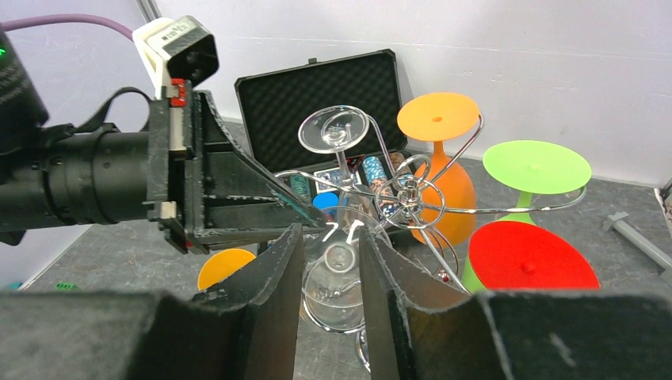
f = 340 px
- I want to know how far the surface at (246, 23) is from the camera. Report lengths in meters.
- about 0.802 meters
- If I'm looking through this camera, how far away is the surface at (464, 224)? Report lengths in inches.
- about 15.2 inches
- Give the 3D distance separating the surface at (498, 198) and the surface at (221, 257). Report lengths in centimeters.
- about 53.4 centimeters
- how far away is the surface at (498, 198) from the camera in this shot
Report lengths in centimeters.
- about 68.1 centimeters
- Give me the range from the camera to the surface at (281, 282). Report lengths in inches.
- about 3.5 inches
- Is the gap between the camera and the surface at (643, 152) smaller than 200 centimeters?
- yes
